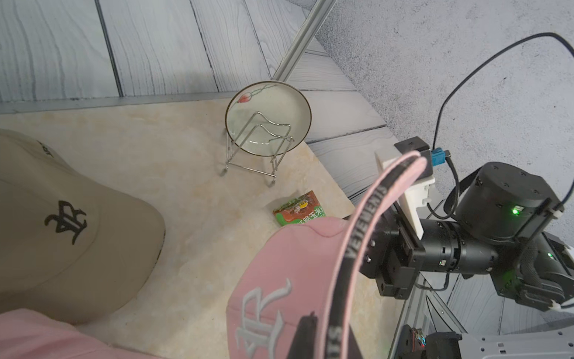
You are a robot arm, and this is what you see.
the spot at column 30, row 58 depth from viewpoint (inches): 14.9
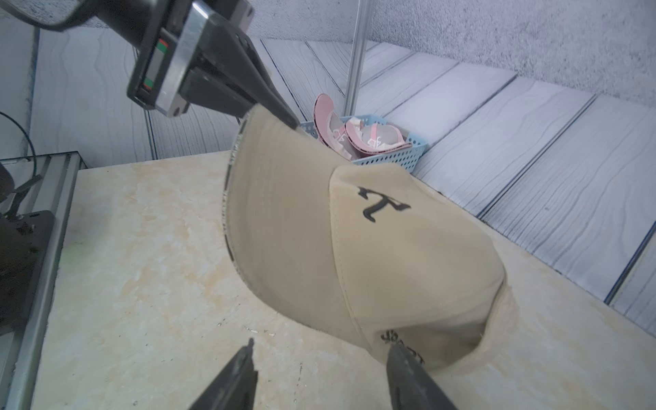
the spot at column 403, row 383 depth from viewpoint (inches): 3.0
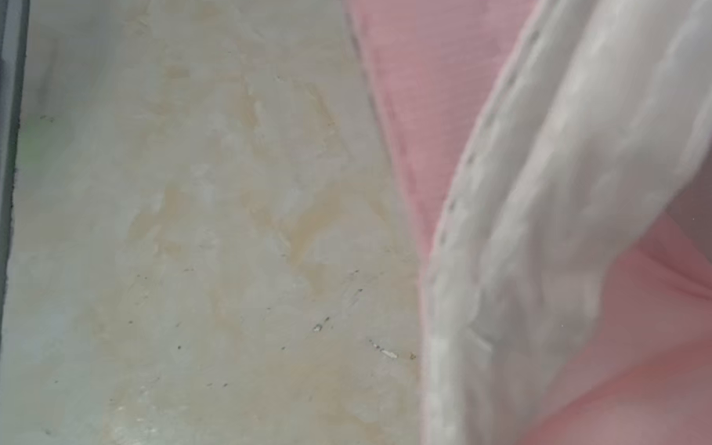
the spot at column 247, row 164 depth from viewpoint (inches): 14.5
